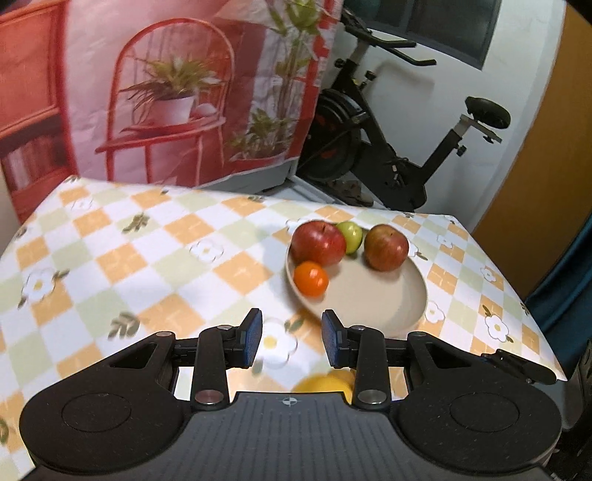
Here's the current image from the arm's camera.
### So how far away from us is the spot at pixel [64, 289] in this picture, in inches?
9.6 in

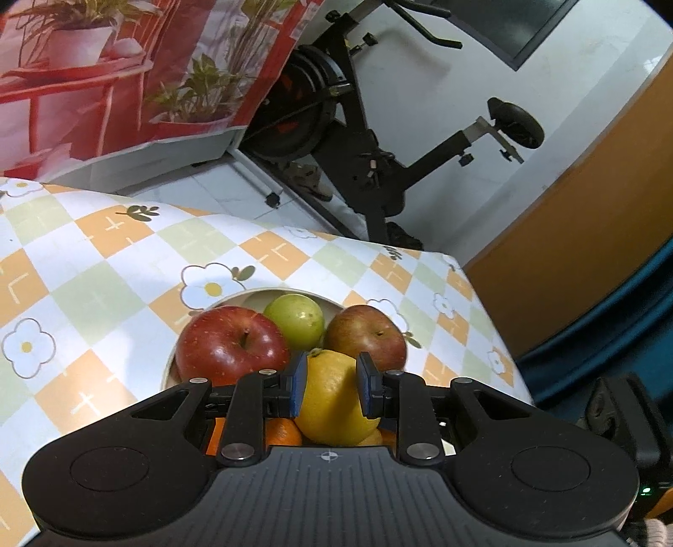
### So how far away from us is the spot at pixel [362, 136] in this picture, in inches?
38.8 in

